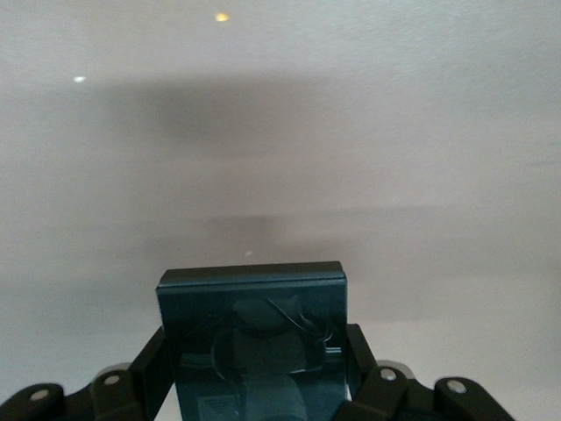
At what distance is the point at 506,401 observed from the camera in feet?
0.872

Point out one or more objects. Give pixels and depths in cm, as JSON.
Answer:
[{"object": "phone", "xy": [252, 338], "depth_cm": 13.1}]

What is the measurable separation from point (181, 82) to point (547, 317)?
0.925 feet

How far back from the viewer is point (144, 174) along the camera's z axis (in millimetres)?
202

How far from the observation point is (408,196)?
202 mm

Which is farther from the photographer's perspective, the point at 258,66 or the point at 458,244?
the point at 458,244

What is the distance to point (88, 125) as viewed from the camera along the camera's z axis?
7.53 inches

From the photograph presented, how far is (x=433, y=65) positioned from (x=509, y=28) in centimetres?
3.8

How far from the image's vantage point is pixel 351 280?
0.226 meters

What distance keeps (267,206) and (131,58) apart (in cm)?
10.9

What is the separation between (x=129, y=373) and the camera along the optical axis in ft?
0.374

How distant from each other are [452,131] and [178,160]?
15.6cm

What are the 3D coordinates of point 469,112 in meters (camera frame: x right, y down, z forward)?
(0.101, -0.054, 0.182)

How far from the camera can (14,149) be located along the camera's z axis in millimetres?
198

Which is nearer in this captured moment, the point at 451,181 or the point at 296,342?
the point at 296,342

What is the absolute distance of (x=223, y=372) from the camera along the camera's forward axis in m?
0.135

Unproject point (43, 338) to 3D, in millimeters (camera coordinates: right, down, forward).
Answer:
(-182, 96, 255)

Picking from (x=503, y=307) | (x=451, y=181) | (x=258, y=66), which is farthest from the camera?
(x=503, y=307)
